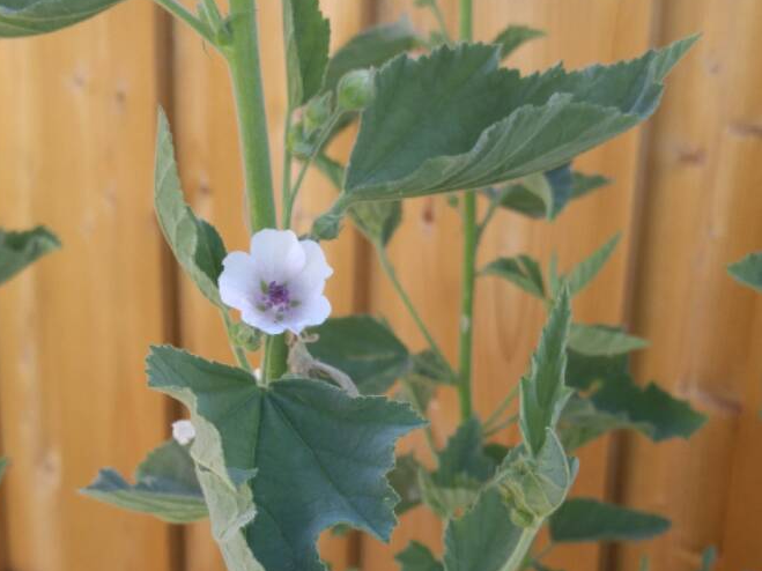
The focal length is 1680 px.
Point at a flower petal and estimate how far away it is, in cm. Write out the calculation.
Position in the image: (276, 254)
Endpoints: (253, 236), (298, 272)
Size in the image = sqrt((298 - 253)^2 + (272 - 236)^2) = 58 px
Real size: about 1.7 cm
Depth = focal length * real size / size in the image = 1680 * 1.7 / 58 = 49.2 cm
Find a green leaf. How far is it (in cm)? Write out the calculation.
Position in the image: (492, 119)
Endpoints: (353, 150), (689, 46)
Size in the image = sqrt((689 - 353)^2 + (150 - 46)^2) = 352 px
Real size: about 10.5 cm
Depth = focal length * real size / size in the image = 1680 * 10.5 / 352 = 50.1 cm
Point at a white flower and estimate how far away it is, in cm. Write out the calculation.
Position in the image: (276, 282)
Endpoints: (223, 269), (330, 303)
Size in the image = sqrt((330 - 223)^2 + (303 - 269)^2) = 112 px
Real size: about 3.3 cm
Depth = focal length * real size / size in the image = 1680 * 3.3 / 112 = 49.5 cm
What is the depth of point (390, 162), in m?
0.511
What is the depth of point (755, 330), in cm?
81.2
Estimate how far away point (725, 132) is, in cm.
80.2
